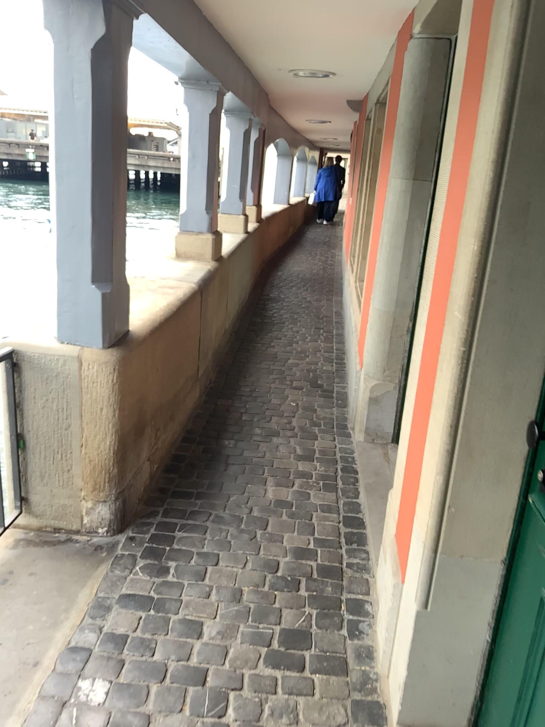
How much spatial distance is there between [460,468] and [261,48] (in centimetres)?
365

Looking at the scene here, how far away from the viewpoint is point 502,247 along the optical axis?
121 cm

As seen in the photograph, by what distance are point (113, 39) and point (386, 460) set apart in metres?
2.12

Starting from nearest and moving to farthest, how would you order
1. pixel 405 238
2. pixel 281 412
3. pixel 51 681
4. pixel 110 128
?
pixel 51 681 < pixel 110 128 < pixel 405 238 < pixel 281 412

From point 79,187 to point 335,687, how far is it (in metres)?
1.72

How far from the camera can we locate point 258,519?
251 centimetres

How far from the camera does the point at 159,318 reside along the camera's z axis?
8.62ft

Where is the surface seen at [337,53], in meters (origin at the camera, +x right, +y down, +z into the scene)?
(0.45, -2.03, 4.09)

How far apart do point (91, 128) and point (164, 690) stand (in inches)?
66.3

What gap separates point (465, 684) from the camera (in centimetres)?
148

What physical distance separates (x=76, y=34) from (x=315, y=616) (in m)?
1.97

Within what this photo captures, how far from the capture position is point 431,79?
2633mm

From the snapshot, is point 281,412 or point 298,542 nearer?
point 298,542

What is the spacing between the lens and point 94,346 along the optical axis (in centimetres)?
210

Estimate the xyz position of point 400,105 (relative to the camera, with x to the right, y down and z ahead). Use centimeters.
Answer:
(60, -116, 282)

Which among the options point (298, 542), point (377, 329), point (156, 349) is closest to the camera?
point (298, 542)

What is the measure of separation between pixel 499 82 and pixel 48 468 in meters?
1.92

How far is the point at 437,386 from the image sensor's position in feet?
4.56

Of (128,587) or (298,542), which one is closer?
(128,587)

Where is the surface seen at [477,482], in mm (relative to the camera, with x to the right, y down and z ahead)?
(457, 283, 1352)

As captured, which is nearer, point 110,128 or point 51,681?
point 51,681

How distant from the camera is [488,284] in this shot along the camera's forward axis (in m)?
1.24

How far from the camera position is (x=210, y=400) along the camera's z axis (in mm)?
3742
